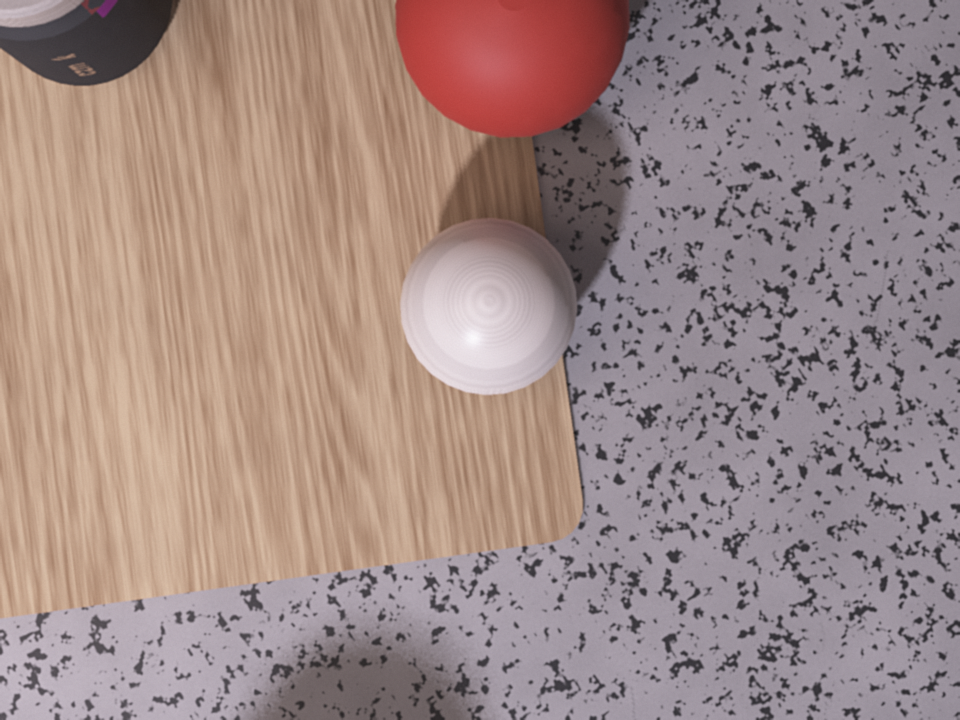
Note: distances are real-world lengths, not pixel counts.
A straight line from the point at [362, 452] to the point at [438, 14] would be 15 cm long.
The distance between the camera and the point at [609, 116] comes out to 57 cm.
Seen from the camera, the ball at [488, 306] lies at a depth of 51 cm.
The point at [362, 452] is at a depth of 57 cm.
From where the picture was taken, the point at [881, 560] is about 57 cm away.
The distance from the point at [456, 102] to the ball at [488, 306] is 7 cm.
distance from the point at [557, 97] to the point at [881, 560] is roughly 19 cm
